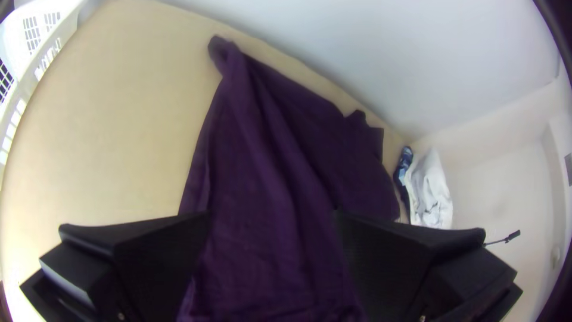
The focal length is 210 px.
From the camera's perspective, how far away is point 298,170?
12.84 inches

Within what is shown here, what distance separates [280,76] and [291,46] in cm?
27.2

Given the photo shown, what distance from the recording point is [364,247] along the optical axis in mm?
74

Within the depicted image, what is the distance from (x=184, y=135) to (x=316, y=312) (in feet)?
1.120

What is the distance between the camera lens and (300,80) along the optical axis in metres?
0.422

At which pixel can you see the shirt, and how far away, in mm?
(269, 179), 294 mm

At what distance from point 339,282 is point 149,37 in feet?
1.809

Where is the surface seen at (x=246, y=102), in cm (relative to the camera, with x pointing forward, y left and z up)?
(29.3, 3.7, 9.2)

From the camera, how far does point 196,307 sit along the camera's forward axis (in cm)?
19.5

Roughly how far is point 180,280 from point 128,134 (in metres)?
0.215

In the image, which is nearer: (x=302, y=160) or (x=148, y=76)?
(x=148, y=76)

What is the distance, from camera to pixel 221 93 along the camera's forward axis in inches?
11.38

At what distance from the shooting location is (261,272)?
0.255 metres

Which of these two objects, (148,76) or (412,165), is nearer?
(148,76)

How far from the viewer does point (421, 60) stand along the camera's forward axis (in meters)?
0.500

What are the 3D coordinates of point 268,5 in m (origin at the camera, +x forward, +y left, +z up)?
(0.435, 0.008, 0.431)

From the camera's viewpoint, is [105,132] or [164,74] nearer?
[105,132]

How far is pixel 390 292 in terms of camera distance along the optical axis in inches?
2.14
